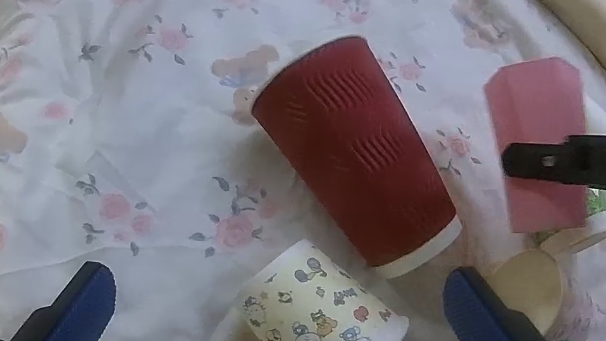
Query: 1 inch of clearance, enough for the red ribbed cup? Yes or no?
Result: No
Query: How long does the red ribbed cup measure from end to end?
Result: 5.0 inches
Query: In this picture, how far from the camera is the red ribbed cup?
Result: 7.9 inches
